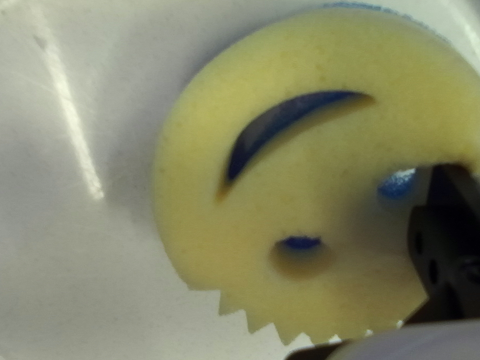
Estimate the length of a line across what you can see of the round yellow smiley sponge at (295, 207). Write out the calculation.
Physical span ≈ 9.5 cm
Endpoints: (235, 311), (404, 21)
Apparent span = √((404 - 235)² + (311 - 21)²) = 336 px
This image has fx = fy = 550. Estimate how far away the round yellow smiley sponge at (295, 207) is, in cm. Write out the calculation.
Distance from the camera = focal length × physical span / apparent span = 550 × 9.5 / 336 = 15.6 cm
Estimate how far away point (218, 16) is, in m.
0.18
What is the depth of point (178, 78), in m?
0.18
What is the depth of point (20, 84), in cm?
18.0
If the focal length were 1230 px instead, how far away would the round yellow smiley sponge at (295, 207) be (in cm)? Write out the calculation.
Distance from the camera = focal length × physical span / apparent span = 1230 × 9.5 / 336 = 34.8 cm
